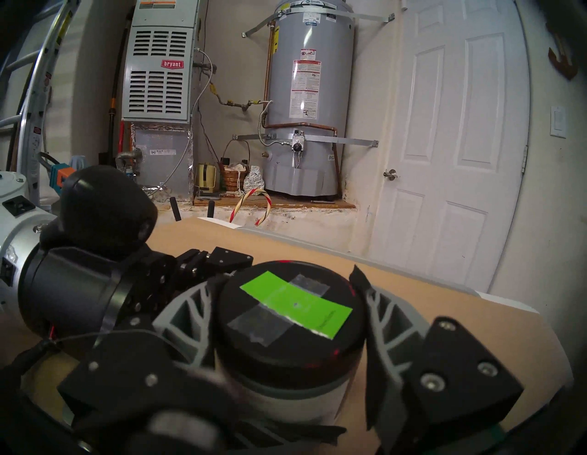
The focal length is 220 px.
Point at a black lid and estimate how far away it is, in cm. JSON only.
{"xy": [302, 359], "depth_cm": 7.4}
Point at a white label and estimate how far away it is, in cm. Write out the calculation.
Position in the image: (306, 70)
Opposite edges: (302, 118), (307, 60)
Apparent size = √((307 − 302)² + (118 − 60)²) = 58 px
True size ≈ 38.9 cm
Depth = focal length × true size ÷ apparent size = 220 × 38.9 ÷ 58 = 147.6 cm
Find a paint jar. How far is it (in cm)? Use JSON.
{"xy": [290, 320], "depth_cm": 8.8}
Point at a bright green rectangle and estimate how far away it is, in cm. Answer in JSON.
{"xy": [319, 315], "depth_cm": 9.1}
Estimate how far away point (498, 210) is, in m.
0.778
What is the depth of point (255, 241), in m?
0.380
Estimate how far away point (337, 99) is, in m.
1.521
